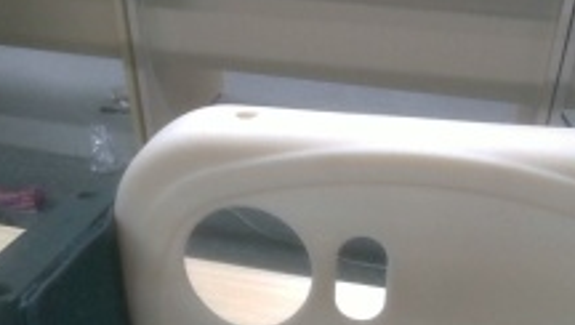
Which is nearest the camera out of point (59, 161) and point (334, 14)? Point (334, 14)
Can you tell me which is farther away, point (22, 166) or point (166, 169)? Point (22, 166)
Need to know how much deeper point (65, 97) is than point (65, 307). 227.2 centimetres
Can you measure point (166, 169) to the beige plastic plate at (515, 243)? 4.7 centimetres
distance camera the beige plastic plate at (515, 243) 7.1 centimetres
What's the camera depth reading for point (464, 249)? 7.3 centimetres
